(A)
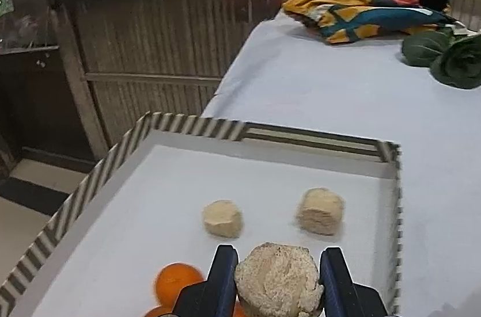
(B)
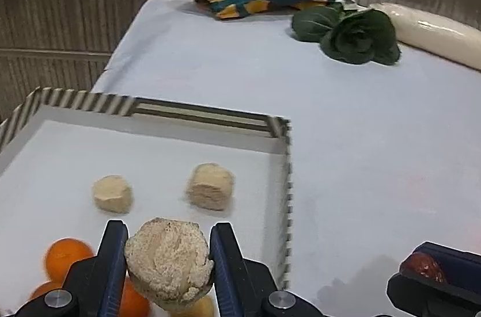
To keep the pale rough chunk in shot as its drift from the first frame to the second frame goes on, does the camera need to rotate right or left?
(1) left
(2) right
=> 1
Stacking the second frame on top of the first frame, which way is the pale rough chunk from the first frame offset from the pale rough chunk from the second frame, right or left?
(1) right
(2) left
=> 1
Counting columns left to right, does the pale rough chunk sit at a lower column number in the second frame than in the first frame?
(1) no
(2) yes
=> 2
